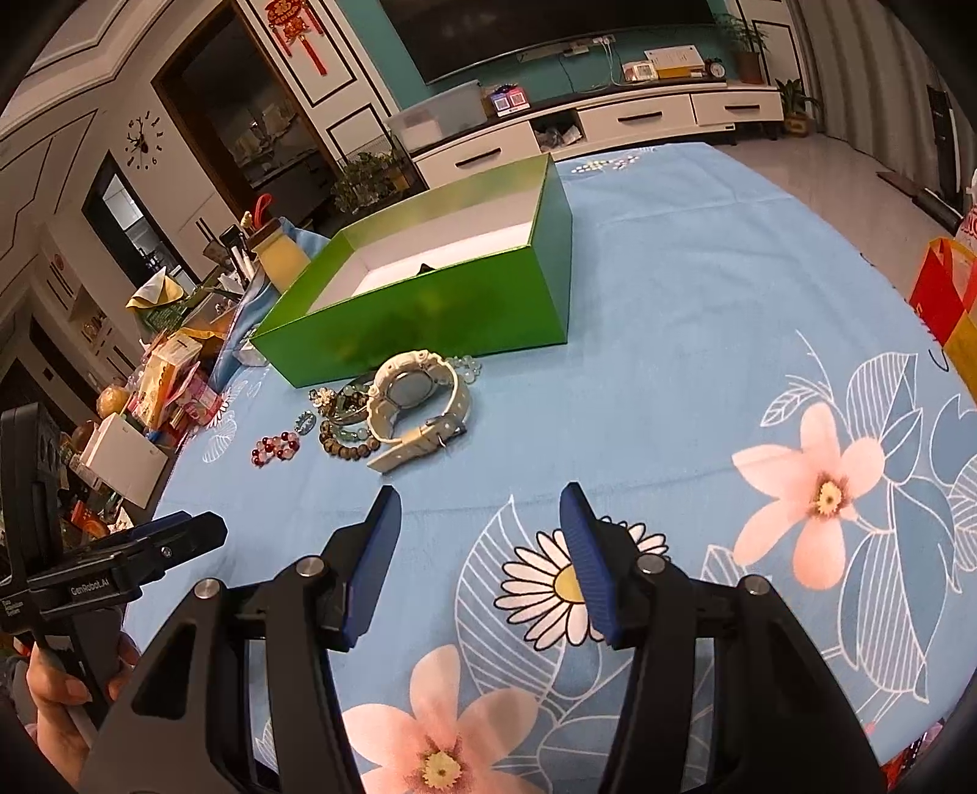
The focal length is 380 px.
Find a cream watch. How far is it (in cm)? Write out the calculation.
Position in the image: (408, 378)
Opposite edges: (418, 351), (419, 456)
Apparent size = sqrt((419 - 418)**2 + (456 - 351)**2) = 105 px
True size ~ 6.5 cm
Distance = focal length * true size / apparent size = 380 * 6.5 / 105 = 23.5 cm
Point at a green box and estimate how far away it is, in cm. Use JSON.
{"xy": [493, 233], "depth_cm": 39.0}
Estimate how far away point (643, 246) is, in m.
0.276
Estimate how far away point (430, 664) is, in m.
0.140
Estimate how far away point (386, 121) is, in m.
1.458
